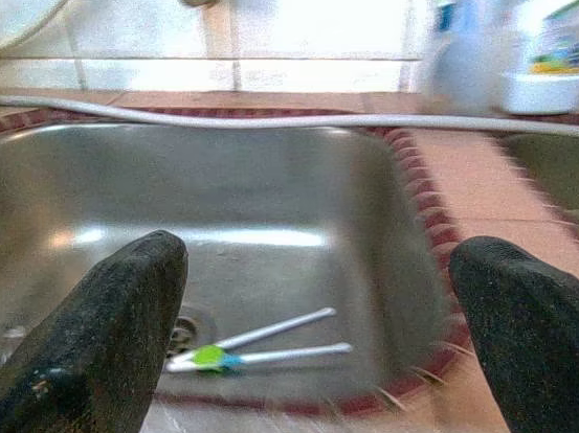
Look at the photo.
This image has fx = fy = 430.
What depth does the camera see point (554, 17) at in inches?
14.6 in.

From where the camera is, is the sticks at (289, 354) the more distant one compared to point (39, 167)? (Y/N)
N

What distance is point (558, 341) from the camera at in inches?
It's about 2.6 in away.

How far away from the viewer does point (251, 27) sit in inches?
It's 18.4 in away.

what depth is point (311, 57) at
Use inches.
The camera is 18.8 in from point (311, 57).

